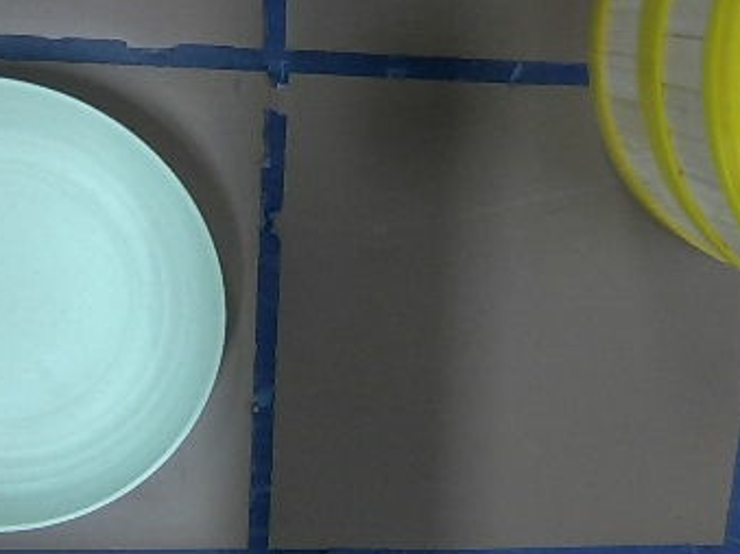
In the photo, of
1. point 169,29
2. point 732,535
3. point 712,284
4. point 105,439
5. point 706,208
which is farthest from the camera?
point 732,535

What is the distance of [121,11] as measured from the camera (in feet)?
1.36

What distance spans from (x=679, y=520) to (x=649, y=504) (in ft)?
0.06

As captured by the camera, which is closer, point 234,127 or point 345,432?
point 234,127

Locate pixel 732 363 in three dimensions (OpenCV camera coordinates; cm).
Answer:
(17.6, 4.2, 50.3)

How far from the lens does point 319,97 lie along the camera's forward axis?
43.8cm

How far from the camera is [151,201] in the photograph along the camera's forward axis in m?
0.43

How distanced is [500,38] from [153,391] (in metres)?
0.22

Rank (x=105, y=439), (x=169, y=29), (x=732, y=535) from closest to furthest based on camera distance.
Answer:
(x=169, y=29) → (x=105, y=439) → (x=732, y=535)

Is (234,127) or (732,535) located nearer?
(234,127)

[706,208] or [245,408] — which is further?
[245,408]

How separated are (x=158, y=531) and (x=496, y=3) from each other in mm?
291

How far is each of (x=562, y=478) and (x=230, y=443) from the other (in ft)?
0.54

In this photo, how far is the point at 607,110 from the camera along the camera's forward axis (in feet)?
1.44

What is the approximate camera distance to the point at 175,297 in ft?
1.46

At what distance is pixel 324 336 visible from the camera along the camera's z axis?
0.47 meters

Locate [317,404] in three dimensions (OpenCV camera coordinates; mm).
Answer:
(-25, 60, 478)

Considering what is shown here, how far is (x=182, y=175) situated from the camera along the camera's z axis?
1.440 feet

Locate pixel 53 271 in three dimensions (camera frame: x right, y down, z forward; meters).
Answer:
(-0.138, -0.002, 0.436)

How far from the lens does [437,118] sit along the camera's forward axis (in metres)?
0.45

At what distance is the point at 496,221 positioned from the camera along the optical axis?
0.47m

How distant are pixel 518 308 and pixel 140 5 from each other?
8.60 inches

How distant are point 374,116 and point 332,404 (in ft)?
0.45
